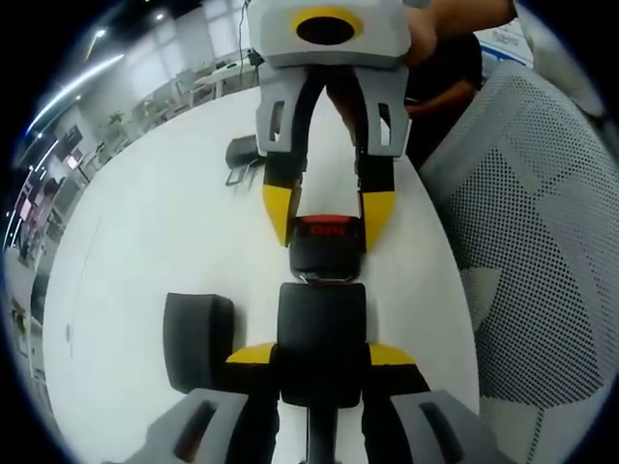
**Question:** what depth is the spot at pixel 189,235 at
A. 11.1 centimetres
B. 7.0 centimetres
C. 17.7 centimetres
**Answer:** C

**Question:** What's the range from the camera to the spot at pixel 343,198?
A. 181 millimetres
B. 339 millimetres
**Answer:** A

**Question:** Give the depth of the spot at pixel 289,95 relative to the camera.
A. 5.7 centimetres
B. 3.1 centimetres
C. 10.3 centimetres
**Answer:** C

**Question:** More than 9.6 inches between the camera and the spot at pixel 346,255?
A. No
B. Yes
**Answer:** A

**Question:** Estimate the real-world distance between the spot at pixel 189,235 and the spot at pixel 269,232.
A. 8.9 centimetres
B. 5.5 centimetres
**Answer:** A

